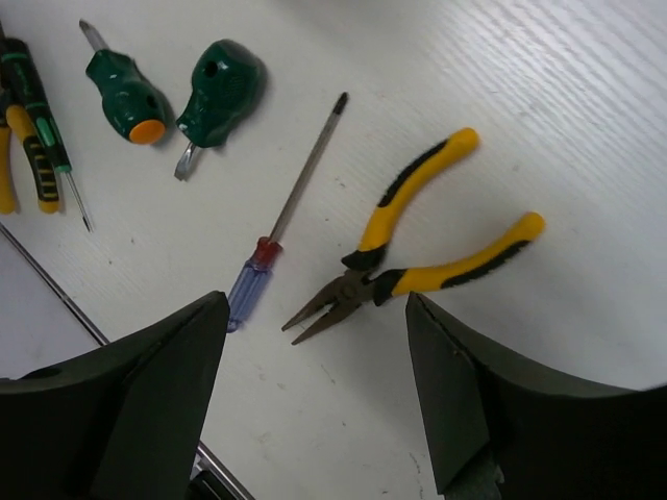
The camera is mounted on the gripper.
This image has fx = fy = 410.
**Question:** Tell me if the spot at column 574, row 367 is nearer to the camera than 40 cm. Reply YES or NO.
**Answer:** YES.

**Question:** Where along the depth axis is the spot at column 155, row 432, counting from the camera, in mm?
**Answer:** 91

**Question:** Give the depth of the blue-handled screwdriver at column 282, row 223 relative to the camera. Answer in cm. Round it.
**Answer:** 25

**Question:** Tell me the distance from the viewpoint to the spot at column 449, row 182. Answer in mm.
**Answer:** 211

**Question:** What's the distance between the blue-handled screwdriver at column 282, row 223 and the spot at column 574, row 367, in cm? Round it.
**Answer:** 18

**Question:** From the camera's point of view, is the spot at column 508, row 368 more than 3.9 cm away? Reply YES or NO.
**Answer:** YES.

